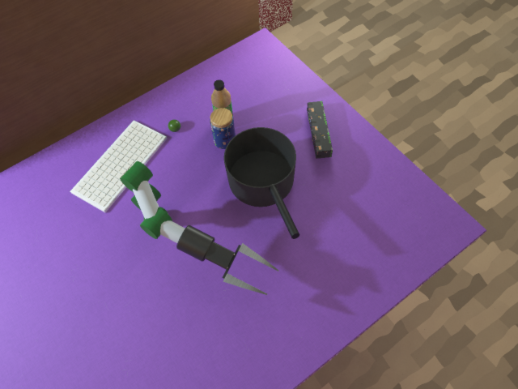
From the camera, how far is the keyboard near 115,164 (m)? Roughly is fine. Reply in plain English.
1.4 meters from the camera.

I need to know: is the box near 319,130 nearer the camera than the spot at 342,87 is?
yes

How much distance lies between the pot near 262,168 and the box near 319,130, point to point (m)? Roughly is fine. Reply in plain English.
Best guess: 0.2 meters.

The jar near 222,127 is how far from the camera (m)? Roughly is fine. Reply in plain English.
Around 1.4 meters.

